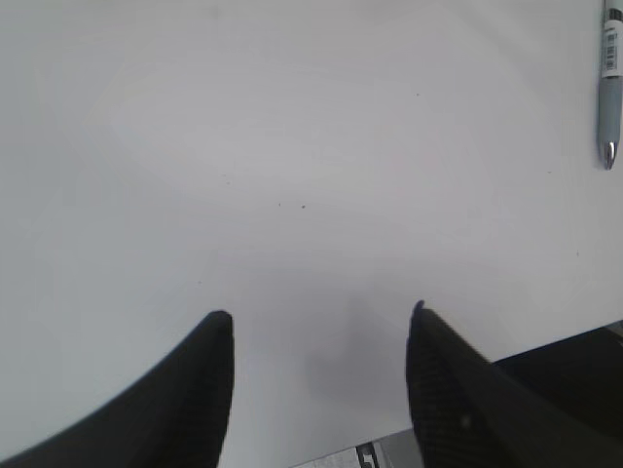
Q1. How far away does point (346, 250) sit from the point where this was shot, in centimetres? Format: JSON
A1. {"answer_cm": 30.3}

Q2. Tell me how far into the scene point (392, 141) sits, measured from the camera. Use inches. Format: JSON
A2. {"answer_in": 11.8}

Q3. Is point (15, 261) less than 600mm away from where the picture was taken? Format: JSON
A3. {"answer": true}

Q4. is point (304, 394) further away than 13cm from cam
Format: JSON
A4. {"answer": true}

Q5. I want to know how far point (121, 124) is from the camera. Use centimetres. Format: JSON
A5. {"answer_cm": 29.7}

